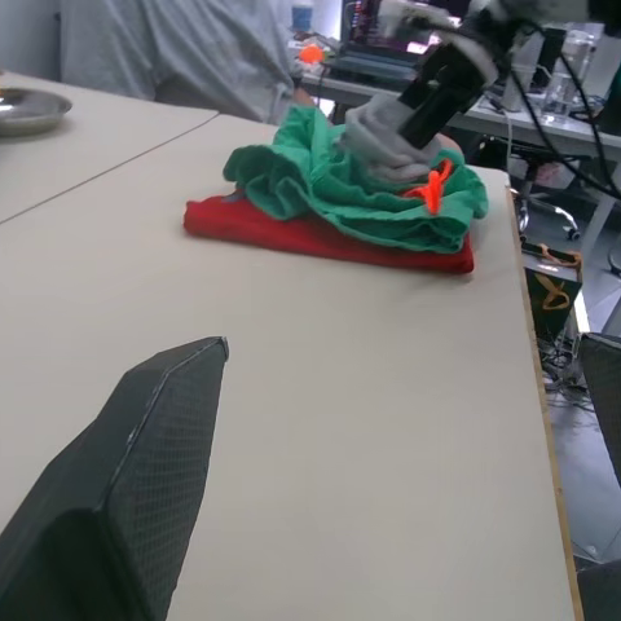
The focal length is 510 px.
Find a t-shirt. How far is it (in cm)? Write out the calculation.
Position in the image: (214, 54)
Edge pixels: (61, 61), (290, 61)
Span in pixels = 290 - 61 = 229 px
Real span ≈ 39.8 cm
Distance = focal length · real span / span in pixels = 510 · 39.8 / 229 = 88.6 cm
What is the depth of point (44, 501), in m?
0.056
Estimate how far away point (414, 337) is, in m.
0.331
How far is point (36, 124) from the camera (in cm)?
53.8
